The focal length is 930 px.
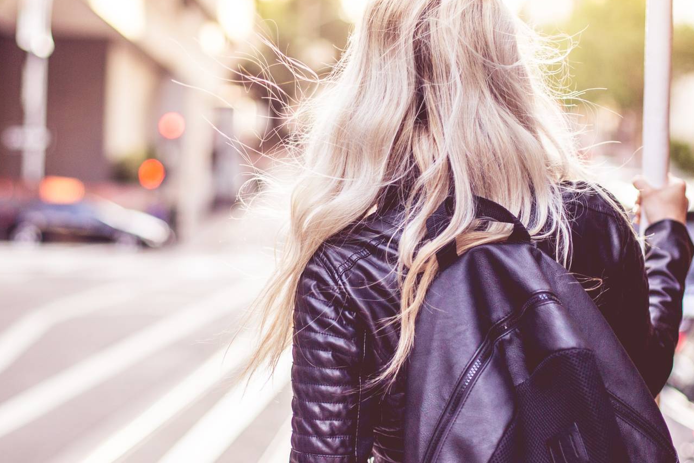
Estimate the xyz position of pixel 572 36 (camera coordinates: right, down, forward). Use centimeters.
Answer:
(57, -49, 231)

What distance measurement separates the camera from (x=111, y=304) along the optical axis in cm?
1309

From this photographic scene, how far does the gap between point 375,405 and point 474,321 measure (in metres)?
0.32

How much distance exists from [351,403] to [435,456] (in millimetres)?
231

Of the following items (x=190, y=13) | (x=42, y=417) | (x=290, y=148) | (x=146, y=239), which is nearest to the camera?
(x=290, y=148)

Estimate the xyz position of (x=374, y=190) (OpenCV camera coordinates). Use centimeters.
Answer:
(5, -7, 163)

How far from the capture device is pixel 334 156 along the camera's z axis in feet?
5.68

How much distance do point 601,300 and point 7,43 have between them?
114 feet

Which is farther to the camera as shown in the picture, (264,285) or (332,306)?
(264,285)

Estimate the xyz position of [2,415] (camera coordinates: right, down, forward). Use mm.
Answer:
(-2562, 1366, 6999)

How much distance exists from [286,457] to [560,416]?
462 cm

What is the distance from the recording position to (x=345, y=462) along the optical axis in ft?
5.10

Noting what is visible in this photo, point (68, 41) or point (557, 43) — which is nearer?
point (557, 43)

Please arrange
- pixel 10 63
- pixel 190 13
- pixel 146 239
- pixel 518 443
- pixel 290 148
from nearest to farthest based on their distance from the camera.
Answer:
pixel 518 443, pixel 290 148, pixel 146 239, pixel 10 63, pixel 190 13

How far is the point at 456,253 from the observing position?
1.49m

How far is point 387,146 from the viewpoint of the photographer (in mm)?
1668

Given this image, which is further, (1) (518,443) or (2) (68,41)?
(2) (68,41)

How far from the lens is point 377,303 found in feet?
5.17

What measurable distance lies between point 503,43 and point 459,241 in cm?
43

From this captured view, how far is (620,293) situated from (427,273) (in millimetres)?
400

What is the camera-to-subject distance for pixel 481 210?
153 cm

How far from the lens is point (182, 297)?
14403mm

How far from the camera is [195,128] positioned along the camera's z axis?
4213cm
